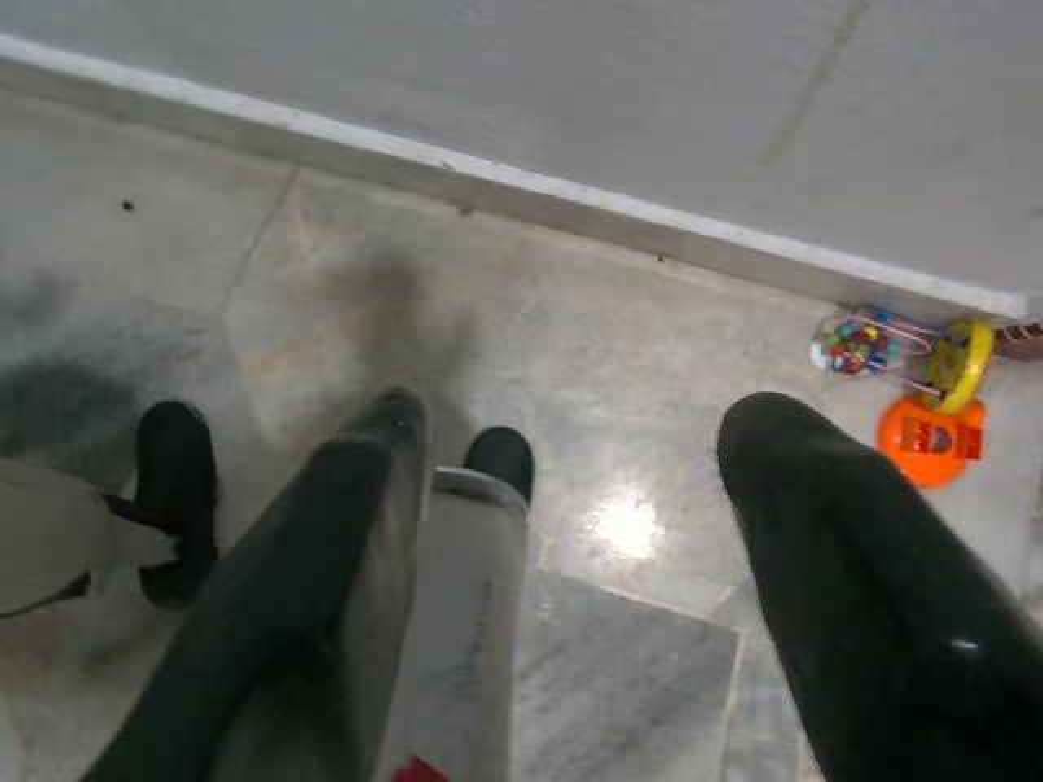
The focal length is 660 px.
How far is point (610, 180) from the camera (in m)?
0.546
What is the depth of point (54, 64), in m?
0.595
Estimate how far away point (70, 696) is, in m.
0.633
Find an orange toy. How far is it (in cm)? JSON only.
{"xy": [932, 447], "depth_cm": 61.6}
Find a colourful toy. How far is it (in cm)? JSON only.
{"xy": [874, 341], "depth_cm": 63.4}
